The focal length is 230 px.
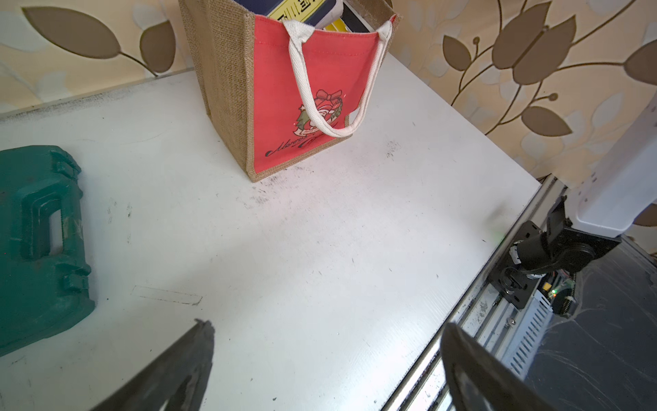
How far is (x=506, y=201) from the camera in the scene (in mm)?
522

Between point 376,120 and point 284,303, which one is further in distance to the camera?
point 376,120

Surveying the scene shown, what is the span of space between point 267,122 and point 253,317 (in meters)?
0.263

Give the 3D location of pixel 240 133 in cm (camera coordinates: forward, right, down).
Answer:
(35.7, -13.7, -10.3)

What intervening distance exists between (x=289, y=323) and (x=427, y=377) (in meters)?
0.211

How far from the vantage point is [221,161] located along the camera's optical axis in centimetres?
43.3

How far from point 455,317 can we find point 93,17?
2.601ft

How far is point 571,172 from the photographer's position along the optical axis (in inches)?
22.68

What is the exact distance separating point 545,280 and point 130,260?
0.717m

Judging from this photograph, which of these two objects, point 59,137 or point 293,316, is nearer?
point 293,316

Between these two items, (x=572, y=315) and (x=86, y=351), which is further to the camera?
(x=572, y=315)

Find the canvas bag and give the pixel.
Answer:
(313, 89)

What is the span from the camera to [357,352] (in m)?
0.327

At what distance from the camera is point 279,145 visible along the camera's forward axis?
1.285 feet

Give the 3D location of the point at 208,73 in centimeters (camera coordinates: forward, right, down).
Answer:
(35.3, -18.5, -19.0)

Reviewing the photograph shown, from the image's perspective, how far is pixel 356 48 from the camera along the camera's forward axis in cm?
31.1

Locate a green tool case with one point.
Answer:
(35,227)

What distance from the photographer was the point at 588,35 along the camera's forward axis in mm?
466

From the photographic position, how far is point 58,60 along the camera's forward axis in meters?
0.415
